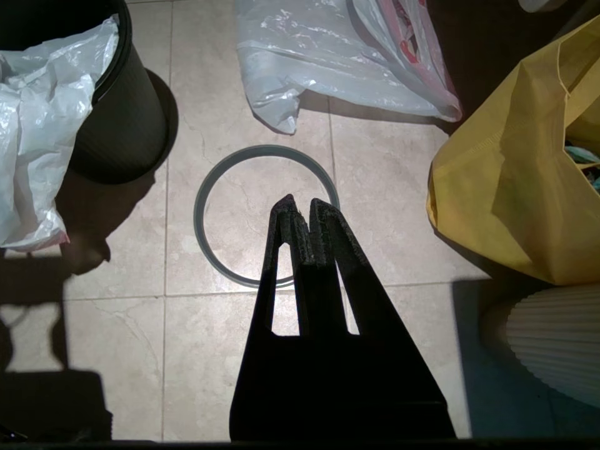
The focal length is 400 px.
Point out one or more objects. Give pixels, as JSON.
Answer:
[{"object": "hoop", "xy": [198, 212]}]

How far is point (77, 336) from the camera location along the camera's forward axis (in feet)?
2.089

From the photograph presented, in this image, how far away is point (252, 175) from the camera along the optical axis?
703 millimetres

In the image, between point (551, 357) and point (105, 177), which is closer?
point (551, 357)

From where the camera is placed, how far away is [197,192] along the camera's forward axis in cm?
69.3

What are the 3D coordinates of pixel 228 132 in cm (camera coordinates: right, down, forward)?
(-13.0, -16.7, 72.0)

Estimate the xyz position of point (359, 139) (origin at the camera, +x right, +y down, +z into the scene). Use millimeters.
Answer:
(105, -154, 725)

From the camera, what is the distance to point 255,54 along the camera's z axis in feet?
2.265

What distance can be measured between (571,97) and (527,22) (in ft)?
1.447

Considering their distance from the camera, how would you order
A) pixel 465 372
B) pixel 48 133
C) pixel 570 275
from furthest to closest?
pixel 465 372 > pixel 570 275 > pixel 48 133

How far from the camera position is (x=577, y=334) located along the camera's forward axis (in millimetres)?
434

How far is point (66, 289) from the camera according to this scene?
2.145 ft

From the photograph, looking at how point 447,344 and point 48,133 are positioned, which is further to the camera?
point 447,344

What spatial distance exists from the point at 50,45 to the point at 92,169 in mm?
186

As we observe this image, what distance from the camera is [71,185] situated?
69.5 centimetres

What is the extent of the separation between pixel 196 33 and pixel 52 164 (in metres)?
0.445

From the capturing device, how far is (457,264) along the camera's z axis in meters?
0.676

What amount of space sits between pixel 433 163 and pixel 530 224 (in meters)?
0.206
